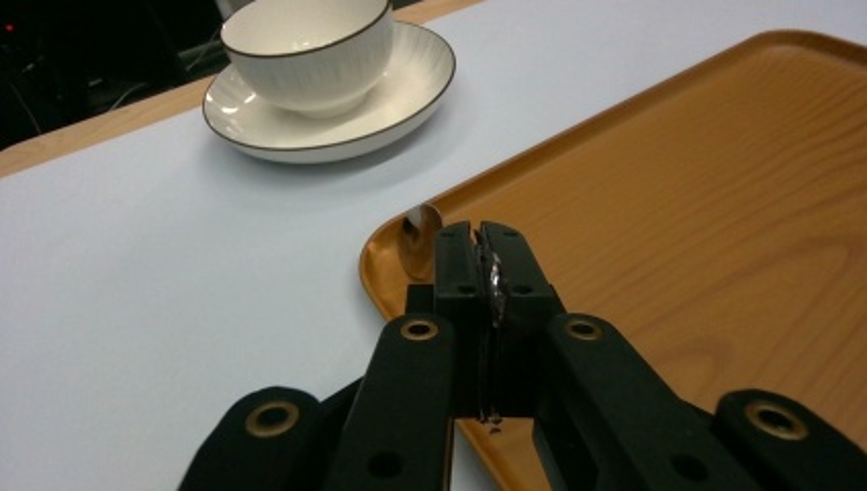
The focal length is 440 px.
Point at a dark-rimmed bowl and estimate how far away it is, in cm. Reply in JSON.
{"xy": [307, 52], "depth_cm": 25.5}
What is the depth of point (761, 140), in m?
0.27
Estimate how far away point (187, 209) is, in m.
0.28
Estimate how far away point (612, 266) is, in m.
0.22
